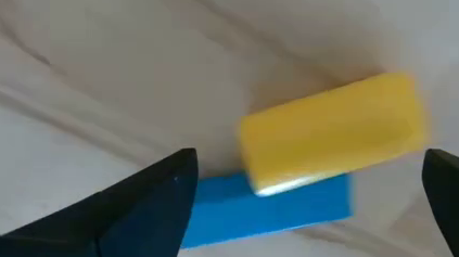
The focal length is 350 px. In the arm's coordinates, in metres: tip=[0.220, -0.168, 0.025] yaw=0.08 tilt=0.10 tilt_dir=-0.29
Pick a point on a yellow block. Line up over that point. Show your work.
Yellow block: at (333, 133)
Where the gripper would land: (308, 151)
Gap right in the picture ≈ 0.008 m
Gap up in the picture ≈ 0.005 m
Picture right, in the arm's axes = (cos(yaw), sin(yaw)) = (cos(0.08), sin(0.08)) = (0.997, 0.080)
Picture up, in the arm's axes = (-sin(yaw), cos(yaw)) = (-0.080, 0.997)
Move = gap right × picture right + gap up × picture up = 0.008 × (0.997, 0.080) + 0.005 × (-0.080, 0.997) = (0.008, 0.006) m
New position = tip + move = (0.220, -0.168) + (0.008, 0.006) = (0.228, -0.162) m
Distance to move = √(0.008² + 0.006²) = 0.010 m
Already lined up (within 0.02 m)? 0.010 < 0.02, so yes
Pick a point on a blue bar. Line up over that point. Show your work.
Blue bar: at (267, 207)
Where the gripper would land: (308, 151)
Gap right in the picture ≈ -0.014 m
Gap up in the picture ≈ -0.031 m
Picture right, in the arm's axes = (cos(yaw), sin(yaw)) = (cos(0.08), sin(0.08)) = (0.997, 0.080)
Picture up, in the arm's axes = (-sin(yaw), cos(yaw)) = (-0.080, 0.997)
Move = gap right × picture right + gap up × picture up = -0.014 × (0.997, 0.080) + (-0.031) × (-0.080, 0.997) = (-0.011, -0.032) m
New position = tip + move = (0.220, -0.168) + (-0.011, -0.032) = (0.209, -0.200) m
Distance to move = √((-0.011)² + (-0.032)²) = 0.034 m
Already lined up (within 0.02 m)? 0.034 ≥ 0.02, so no
